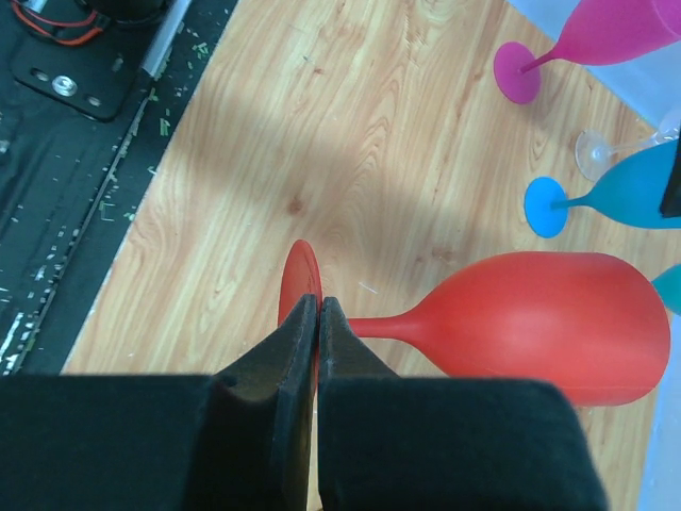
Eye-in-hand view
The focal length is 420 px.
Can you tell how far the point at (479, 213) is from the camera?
about 462 millimeters

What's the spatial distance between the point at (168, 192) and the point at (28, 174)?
about 94 millimeters

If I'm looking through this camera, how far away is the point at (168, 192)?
about 331 millimeters

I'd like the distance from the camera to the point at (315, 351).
about 104 millimeters

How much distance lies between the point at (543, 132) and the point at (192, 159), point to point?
about 419 millimeters

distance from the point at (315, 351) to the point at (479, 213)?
about 400 millimeters

